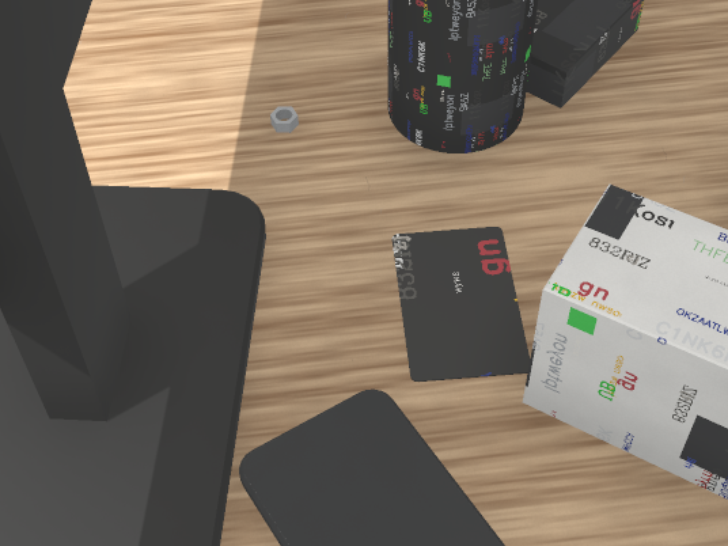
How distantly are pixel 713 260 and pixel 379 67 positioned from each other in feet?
0.84

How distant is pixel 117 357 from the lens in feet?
1.60

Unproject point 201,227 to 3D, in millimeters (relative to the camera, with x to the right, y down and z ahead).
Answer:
(-78, -22, 542)

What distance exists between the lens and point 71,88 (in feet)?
2.04

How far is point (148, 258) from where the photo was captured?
1.740 feet

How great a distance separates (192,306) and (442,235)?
0.415ft

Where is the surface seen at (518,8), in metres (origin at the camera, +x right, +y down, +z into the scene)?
(0.070, -0.120, 0.516)

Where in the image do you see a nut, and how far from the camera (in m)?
[283,114], 0.601 m

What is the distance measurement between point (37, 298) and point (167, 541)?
11.0 centimetres

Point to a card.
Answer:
(459,304)

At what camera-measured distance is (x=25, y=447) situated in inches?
18.38

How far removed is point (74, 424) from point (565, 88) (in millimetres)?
304

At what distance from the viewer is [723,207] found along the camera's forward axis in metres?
0.56

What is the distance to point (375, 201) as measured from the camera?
1.852 ft

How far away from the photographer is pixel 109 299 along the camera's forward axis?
1.546 feet

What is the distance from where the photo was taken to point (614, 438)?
470mm
